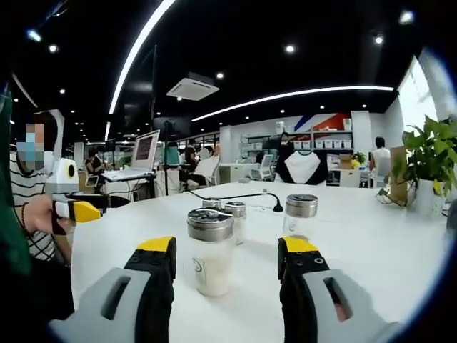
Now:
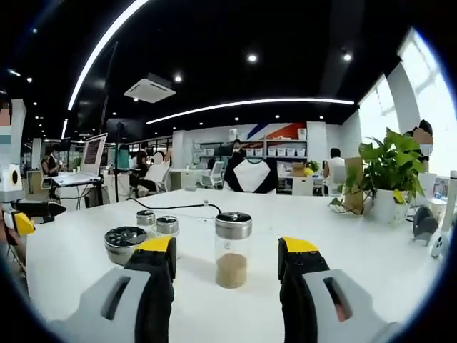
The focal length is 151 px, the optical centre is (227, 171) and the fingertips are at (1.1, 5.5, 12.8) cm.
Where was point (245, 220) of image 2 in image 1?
[312, 200]
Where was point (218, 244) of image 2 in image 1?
[286, 225]
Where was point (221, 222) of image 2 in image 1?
[292, 201]
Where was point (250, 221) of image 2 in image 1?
[316, 201]
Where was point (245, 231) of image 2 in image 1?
[312, 210]
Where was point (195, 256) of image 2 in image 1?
[257, 240]
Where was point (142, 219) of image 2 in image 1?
[209, 204]
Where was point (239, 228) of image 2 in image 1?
[307, 206]
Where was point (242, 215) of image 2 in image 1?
[308, 196]
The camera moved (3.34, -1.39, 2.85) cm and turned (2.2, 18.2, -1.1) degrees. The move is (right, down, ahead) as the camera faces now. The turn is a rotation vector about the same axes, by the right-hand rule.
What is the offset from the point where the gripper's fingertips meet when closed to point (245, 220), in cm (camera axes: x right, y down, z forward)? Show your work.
Match in image 1: (312, 200)
Lens distortion: large, but it mostly cancels out here
Without the rotation = (312, 200) rotated by (-2.2, -18.2, 1.1) degrees = (257, 204)
Disparity in y = 204 - 220 = -16 px
Pixels from centre = 204 - 171 = 33 px
Depth = (focal length * move down - pixels from centre * move ahead) / disparity = (151 * (-1.39) - 33 * 2.85) / (-16) = (-209.89 - 94.05) / (-16) = -303.94 / (-16) = 19.0 cm
Right of the camera ~ 2.4 cm
Down from the camera ~ 6.5 cm
From the fingertips = (right, down, depth) - fingertips = (2.4, 6.5, 19.0) - (1.1, 5.5, 12.8) = (1.3, 1.0, 6.2) cm
Between the fingers? no
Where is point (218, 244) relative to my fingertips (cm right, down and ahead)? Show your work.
Match in image 1: (286, 225)
Lens distortion: too large to triangulate
Depth ~ 20.0 cm
Right of the camera ~ -1.2 cm
Down from the camera ~ 10.7 cm
From the fingertips = (right, down, depth) - fingertips = (-1.2, 10.7, 20.0) - (1.1, 5.5, 12.8) = (-2.3, 5.2, 7.2) cm
Between the fingers? no
